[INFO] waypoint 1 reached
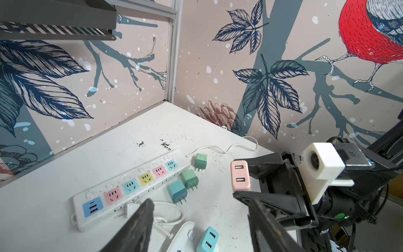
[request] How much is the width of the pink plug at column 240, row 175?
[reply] 1.0 inches.
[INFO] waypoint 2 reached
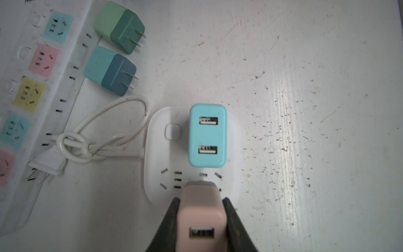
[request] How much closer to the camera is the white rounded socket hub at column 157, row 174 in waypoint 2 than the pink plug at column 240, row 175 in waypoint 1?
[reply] 2.4 inches.
